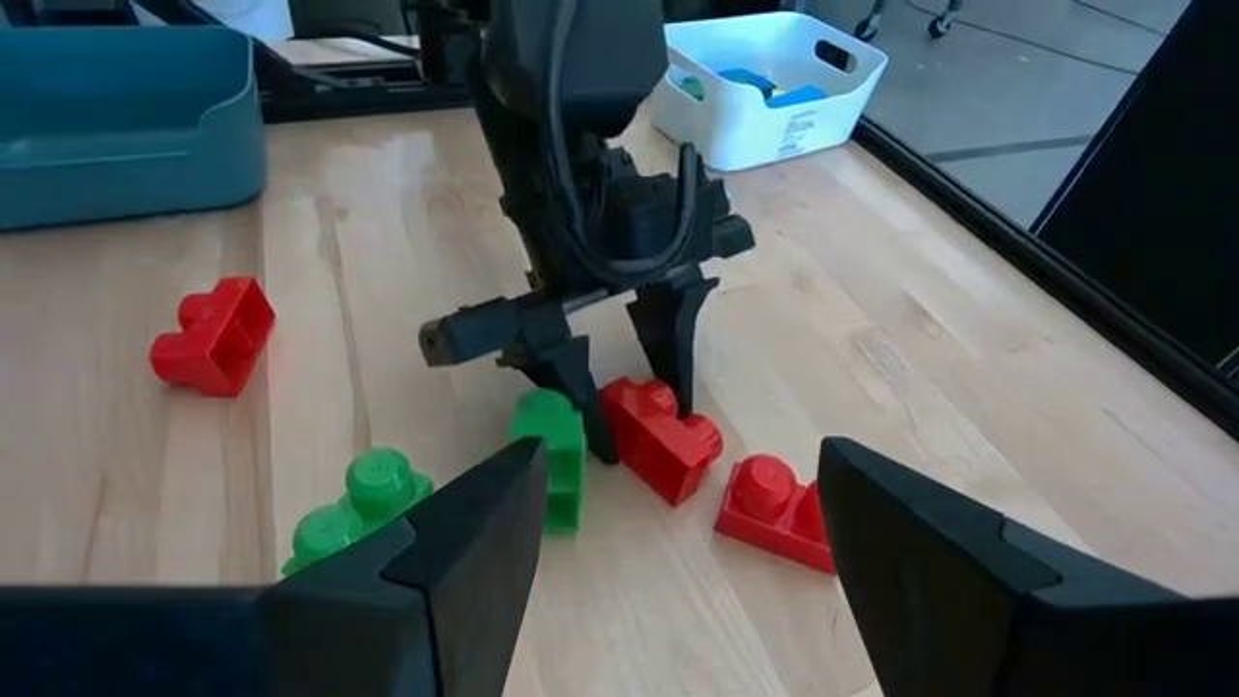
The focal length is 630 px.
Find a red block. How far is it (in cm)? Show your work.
Pixel: (204, 357)
Opposite edges: (187, 387), (240, 276)
Apparent span = √((240 − 187)² + (387 − 276)²) = 123 px
Real span ≈ 6.6 cm
Distance = focal length × real span / apparent span = 630 × 6.6 / 123 = 33.8 cm
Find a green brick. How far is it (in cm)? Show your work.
Pixel: (548, 419)
Opposite edges: (532, 391), (580, 518)
Apparent span = √((580 − 532)² + (518 − 391)²) = 136 px
Real span ≈ 6.3 cm
Distance = focal length × real span / apparent span = 630 × 6.3 / 136 = 29.2 cm
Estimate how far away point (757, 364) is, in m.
0.390
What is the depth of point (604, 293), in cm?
31.3
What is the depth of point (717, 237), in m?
0.337
